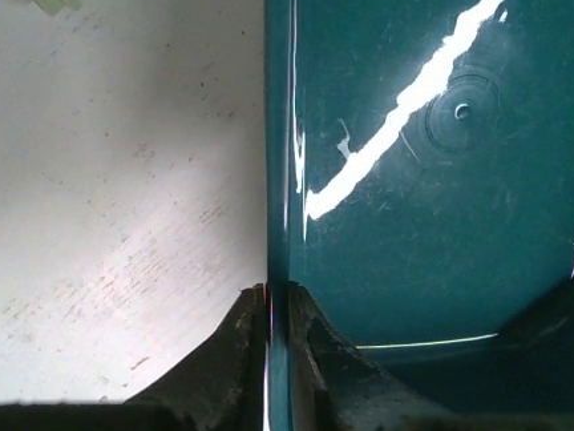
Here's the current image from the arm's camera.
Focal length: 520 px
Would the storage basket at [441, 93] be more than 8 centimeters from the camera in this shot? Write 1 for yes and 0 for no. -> 1
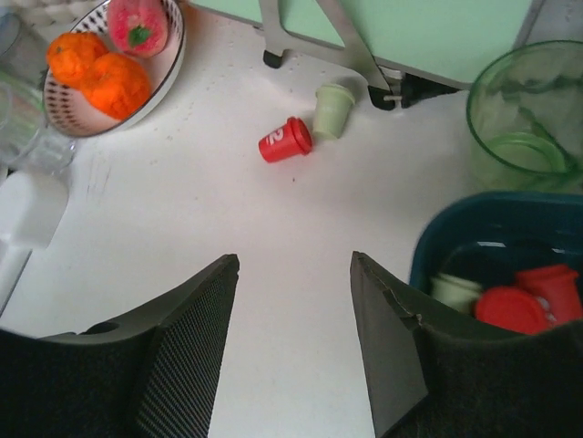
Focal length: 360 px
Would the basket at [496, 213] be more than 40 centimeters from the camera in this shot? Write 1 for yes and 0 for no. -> 0
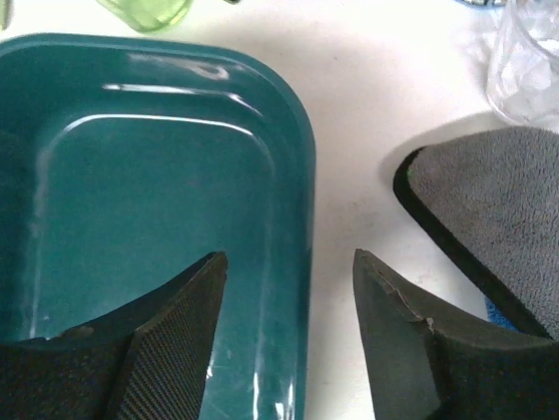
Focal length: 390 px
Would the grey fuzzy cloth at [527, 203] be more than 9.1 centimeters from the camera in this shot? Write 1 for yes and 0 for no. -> 1
